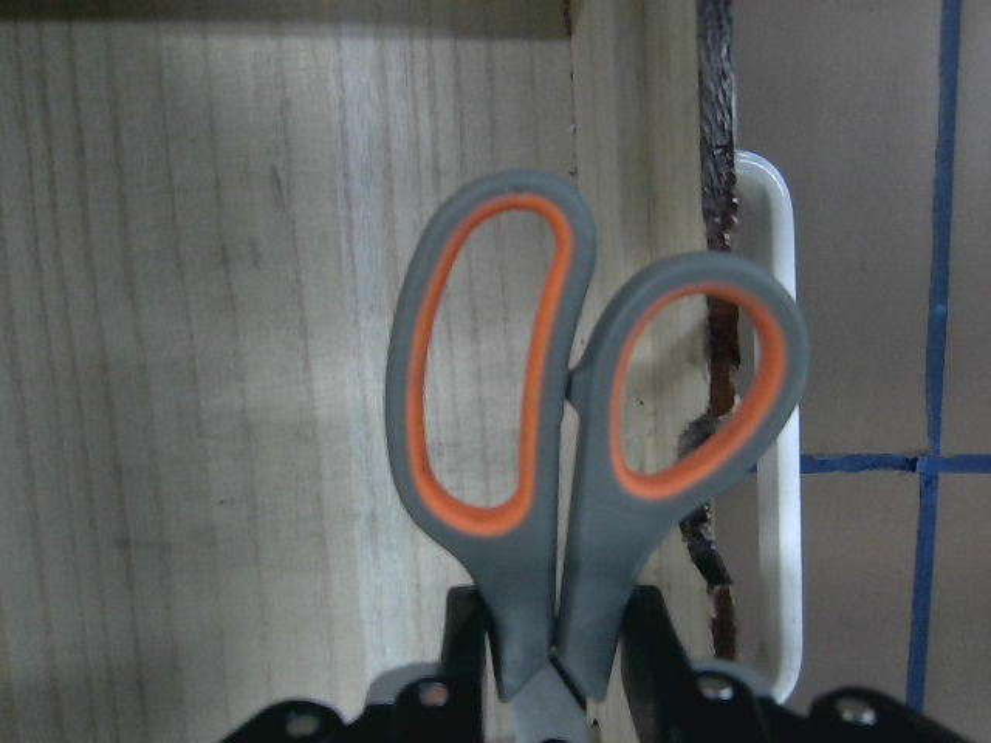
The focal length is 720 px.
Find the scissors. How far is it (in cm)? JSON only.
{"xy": [552, 649], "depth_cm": 14.7}
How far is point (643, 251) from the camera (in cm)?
19.6
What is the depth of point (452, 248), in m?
0.141
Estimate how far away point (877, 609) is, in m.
0.367
